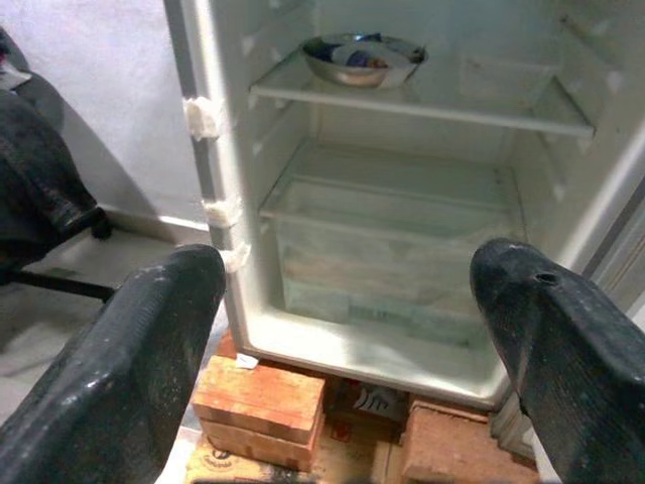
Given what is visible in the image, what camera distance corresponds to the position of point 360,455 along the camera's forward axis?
796 millimetres

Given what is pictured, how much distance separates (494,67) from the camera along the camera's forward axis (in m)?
0.46

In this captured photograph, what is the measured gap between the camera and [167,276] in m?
0.07

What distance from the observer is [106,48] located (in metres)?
0.89

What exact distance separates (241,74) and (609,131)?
388mm

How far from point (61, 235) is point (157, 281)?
2.798 feet

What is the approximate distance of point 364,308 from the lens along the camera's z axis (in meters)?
0.70

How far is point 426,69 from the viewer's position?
0.51 meters

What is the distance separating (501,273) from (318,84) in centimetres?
46.1

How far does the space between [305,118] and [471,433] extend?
0.60 m

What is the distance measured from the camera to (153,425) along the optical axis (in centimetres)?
6.6

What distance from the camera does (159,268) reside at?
0.251ft

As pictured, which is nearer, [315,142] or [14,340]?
[315,142]

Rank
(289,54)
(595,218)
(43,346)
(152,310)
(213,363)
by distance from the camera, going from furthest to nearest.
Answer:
(43,346), (213,363), (289,54), (595,218), (152,310)

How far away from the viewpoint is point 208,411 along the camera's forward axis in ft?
2.26

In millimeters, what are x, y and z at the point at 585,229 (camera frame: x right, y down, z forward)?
(264, -10, 416)

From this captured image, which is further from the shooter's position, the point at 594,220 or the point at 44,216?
the point at 44,216

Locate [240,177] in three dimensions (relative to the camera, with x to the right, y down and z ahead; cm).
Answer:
(-10.7, -7.7, 51.3)

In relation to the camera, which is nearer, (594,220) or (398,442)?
(594,220)

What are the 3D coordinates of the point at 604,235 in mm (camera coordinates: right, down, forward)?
(268, -4, 393)

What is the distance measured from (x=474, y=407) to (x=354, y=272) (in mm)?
299

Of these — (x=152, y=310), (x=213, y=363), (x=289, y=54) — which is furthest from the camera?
(x=213, y=363)

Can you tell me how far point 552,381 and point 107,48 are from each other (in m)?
1.06
